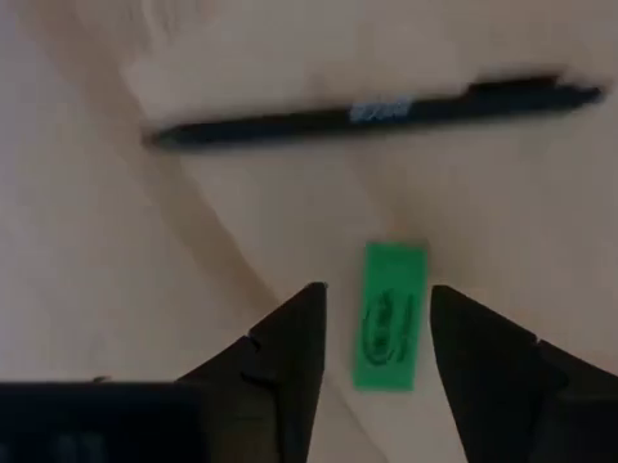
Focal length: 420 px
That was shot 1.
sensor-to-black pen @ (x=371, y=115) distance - 0.13 meters
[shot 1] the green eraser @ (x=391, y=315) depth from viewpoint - 0.14 meters
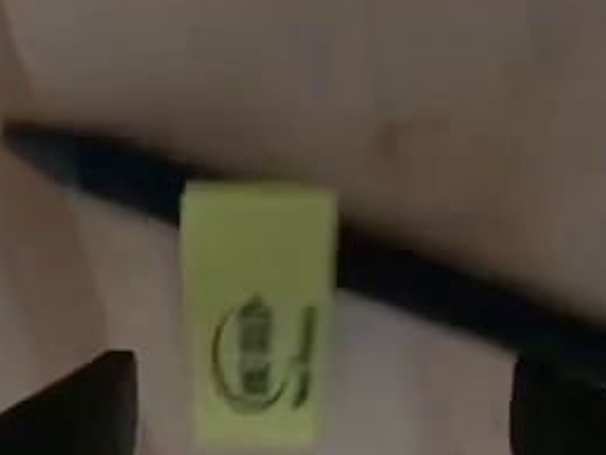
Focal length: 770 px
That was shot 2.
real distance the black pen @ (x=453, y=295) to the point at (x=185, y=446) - 0.06 meters
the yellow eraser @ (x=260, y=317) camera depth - 0.12 meters
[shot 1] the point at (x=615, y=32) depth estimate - 0.13 meters
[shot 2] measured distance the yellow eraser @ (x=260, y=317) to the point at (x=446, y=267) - 0.03 meters
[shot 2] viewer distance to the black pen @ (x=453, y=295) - 0.13 meters
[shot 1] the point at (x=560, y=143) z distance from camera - 0.14 meters
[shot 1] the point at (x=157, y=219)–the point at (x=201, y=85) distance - 0.04 meters
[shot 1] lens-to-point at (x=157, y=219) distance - 0.14 meters
